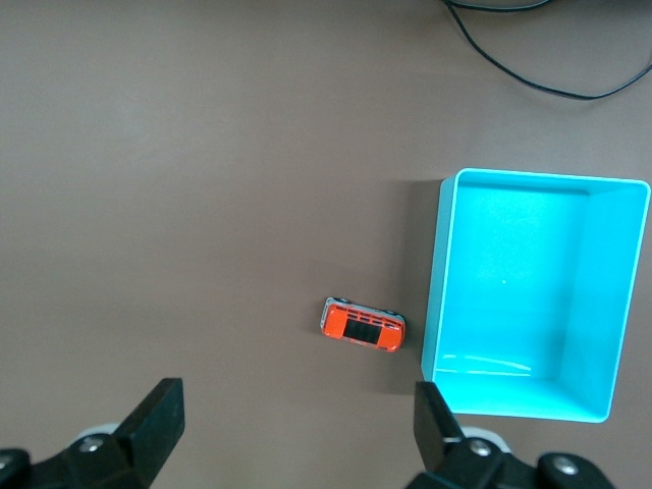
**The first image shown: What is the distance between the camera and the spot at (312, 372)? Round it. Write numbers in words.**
sixty-two centimetres

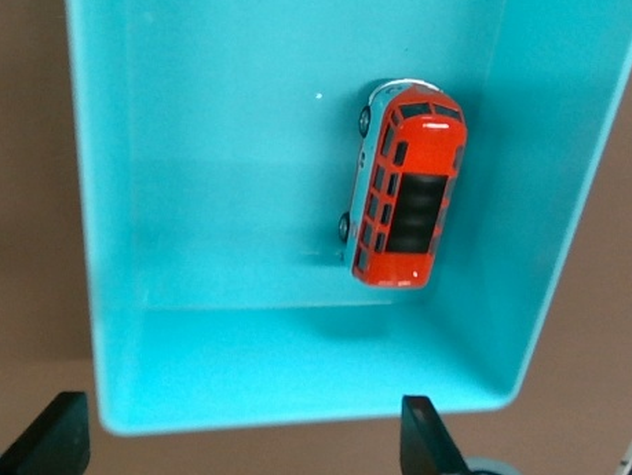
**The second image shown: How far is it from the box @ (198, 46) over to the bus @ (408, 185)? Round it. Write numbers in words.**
fourteen centimetres

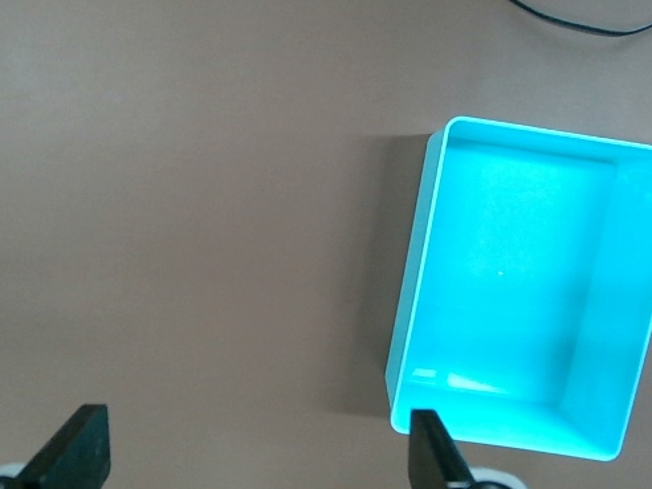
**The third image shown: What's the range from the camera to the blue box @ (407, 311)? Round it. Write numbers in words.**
fifty-three centimetres

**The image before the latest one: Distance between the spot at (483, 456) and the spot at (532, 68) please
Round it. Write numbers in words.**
thirty-seven centimetres

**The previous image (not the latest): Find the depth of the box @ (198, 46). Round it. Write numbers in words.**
twenty-nine centimetres

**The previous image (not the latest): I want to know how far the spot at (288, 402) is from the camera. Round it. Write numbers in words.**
thirty-one centimetres

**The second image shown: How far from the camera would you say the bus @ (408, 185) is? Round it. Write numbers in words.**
thirty centimetres

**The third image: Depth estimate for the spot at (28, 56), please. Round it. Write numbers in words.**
fifty-four centimetres

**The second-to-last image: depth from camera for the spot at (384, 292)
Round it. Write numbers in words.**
thirty-nine centimetres

